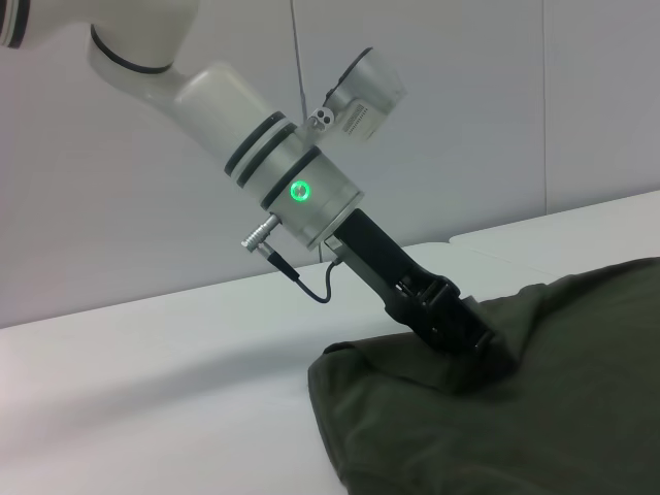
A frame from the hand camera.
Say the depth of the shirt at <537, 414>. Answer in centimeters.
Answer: Close to 40.9 centimeters.
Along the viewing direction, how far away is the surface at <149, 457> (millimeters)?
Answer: Looks like 424 millimeters.
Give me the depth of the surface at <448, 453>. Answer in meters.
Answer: Estimated at 0.371 meters.
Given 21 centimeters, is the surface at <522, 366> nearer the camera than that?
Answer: No
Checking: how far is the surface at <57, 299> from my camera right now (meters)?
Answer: Depth: 0.737 meters.
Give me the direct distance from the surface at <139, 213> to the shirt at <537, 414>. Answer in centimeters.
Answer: Around 52.2 centimeters, point to point.
